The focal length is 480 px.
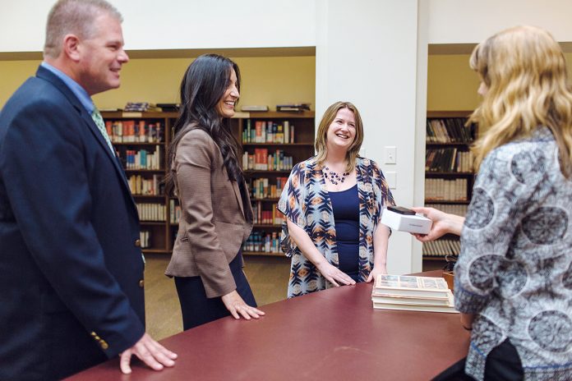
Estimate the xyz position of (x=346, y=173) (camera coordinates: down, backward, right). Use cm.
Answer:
(-8, -219, 28)

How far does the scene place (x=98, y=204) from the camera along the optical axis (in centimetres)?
108

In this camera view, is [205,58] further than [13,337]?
Yes

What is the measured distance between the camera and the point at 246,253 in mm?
5945

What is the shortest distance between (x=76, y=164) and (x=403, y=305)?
42.5 inches

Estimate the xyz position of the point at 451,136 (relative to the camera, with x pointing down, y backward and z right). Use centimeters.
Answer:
(-63, -559, 195)

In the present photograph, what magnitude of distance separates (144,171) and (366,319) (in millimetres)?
5289

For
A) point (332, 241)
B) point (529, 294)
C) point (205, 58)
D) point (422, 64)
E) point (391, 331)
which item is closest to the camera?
point (529, 294)

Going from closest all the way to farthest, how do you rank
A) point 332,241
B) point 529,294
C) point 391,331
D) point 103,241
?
point 529,294
point 103,241
point 391,331
point 332,241

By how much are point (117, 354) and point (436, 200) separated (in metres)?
5.05

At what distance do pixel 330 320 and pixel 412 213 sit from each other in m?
0.40

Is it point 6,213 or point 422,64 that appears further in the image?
point 422,64

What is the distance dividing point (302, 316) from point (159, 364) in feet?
1.63

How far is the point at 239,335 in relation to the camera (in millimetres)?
1299

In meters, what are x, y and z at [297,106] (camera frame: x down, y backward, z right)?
(-1.01, -5.68, 0.13)

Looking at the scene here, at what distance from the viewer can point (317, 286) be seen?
214 centimetres

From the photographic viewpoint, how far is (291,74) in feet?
20.1

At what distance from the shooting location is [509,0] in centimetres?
346

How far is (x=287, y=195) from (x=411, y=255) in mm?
1692

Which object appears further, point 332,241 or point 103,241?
point 332,241

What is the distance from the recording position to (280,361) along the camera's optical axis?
1.14 m

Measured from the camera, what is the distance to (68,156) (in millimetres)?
990

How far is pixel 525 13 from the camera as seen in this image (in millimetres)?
3451
